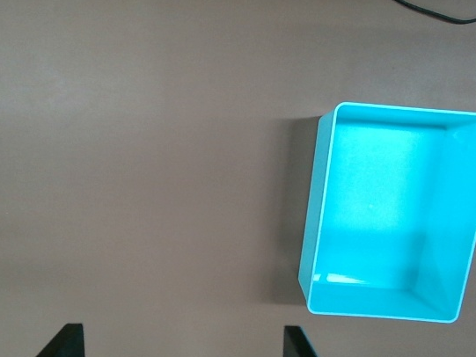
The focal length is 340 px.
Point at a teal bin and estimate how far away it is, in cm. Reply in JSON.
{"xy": [398, 192], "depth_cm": 59.3}
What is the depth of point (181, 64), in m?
0.559
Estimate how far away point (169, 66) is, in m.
0.559
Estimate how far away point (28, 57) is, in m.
0.559
